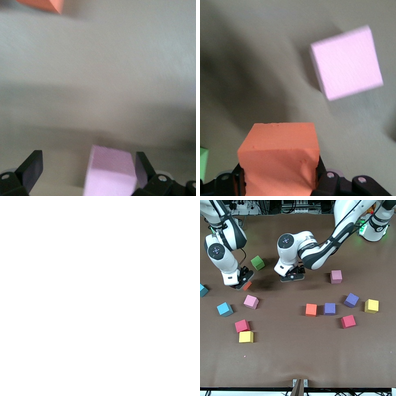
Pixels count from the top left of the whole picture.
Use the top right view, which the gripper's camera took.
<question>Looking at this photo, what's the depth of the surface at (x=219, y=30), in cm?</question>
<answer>Maybe 22.6cm.</answer>
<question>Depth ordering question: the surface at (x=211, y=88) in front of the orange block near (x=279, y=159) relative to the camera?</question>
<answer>No.</answer>
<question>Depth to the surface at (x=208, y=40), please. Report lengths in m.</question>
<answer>It's 0.228m away.</answer>
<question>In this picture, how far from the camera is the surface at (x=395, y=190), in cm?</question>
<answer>Depth: 26.2cm.</answer>
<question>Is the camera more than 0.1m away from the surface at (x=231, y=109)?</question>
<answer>Yes.</answer>
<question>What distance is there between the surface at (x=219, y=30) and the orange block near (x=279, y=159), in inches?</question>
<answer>approx 7.6in</answer>
